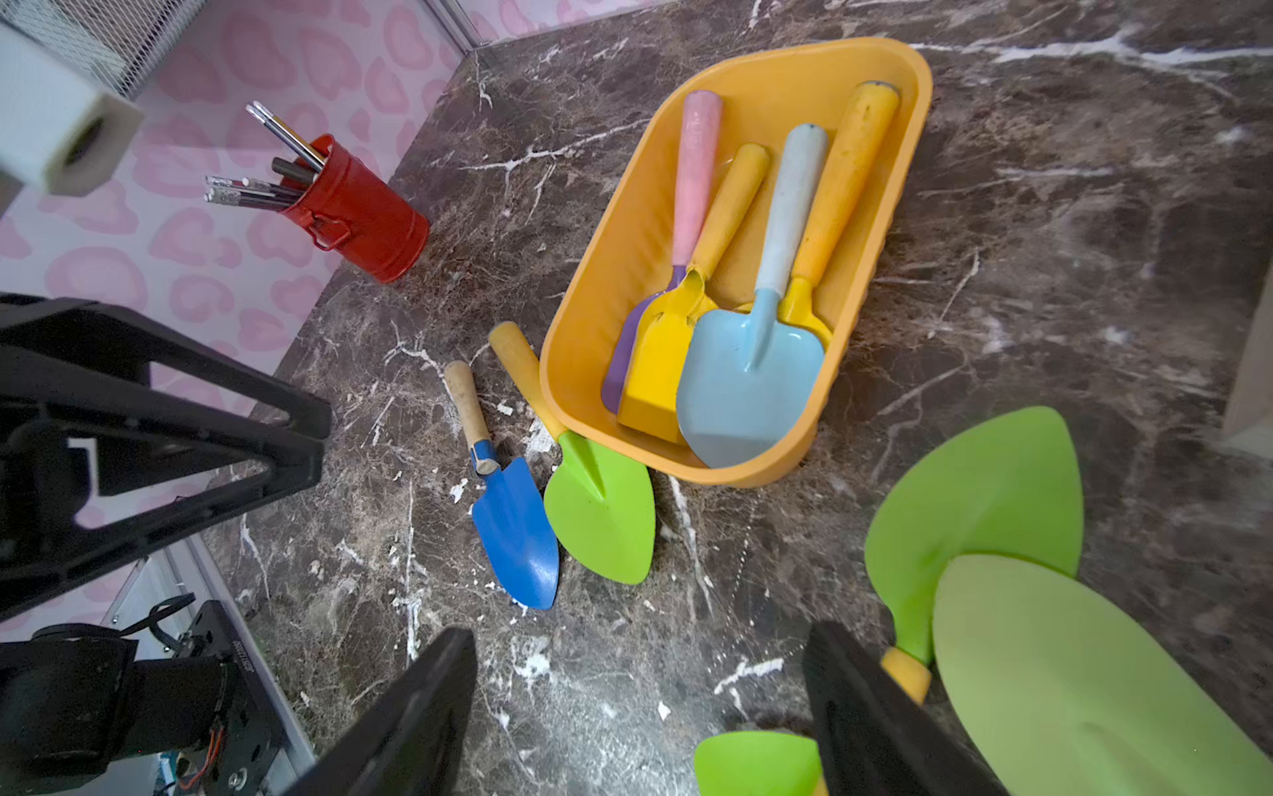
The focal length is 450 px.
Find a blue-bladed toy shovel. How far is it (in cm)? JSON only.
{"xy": [519, 540], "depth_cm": 30.3}
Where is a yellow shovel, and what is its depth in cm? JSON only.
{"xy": [647, 407], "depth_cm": 28.3}
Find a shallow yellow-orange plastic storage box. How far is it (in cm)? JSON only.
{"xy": [780, 89], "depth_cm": 28.2}
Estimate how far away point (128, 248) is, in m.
0.501
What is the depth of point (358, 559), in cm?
38.3
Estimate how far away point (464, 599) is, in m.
0.316
